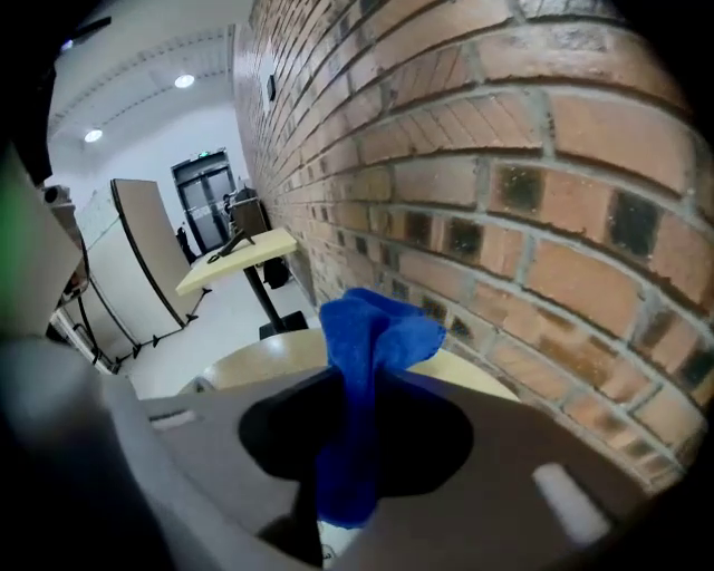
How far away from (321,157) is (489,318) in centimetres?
45.3

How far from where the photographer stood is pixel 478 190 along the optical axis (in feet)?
0.424

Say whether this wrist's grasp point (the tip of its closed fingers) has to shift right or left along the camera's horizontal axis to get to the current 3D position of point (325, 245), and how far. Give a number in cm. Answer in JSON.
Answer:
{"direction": "left", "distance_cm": 10.8}

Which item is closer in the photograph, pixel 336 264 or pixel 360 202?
pixel 360 202

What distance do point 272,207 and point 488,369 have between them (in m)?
1.786

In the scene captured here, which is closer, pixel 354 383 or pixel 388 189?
pixel 354 383

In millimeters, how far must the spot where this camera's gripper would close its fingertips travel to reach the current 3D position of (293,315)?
1444

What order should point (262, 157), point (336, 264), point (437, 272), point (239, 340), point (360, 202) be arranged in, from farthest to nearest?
point (239, 340), point (262, 157), point (336, 264), point (360, 202), point (437, 272)

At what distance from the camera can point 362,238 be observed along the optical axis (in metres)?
0.347

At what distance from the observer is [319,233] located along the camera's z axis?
1.866 feet

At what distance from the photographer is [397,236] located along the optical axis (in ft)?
0.842

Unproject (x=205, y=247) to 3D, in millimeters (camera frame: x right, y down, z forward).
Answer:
(-4974, -1216, 4318)

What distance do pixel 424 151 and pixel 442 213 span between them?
7.5 centimetres

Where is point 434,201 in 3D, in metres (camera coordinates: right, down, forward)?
(0.089, -0.098, 0.177)

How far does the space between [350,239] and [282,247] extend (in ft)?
1.601

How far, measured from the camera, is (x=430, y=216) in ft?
0.629

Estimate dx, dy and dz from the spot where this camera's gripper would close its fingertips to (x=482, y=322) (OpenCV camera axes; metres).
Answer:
(0.163, -0.004, 0.076)

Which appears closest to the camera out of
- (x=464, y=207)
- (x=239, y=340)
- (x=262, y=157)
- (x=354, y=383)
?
(x=354, y=383)

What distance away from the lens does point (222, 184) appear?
3.710 m

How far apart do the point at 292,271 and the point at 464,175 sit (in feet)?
6.413

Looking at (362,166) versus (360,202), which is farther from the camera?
(360,202)

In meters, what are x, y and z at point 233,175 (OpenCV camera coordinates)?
(-3.493, -3.047, 3.592)

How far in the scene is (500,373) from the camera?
0.573ft

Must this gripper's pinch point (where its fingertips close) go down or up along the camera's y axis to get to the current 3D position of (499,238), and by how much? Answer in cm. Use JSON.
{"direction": "up", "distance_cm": 9.8}

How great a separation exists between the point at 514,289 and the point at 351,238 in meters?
0.325

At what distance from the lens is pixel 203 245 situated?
4.240 metres

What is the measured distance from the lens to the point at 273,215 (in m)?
1.539
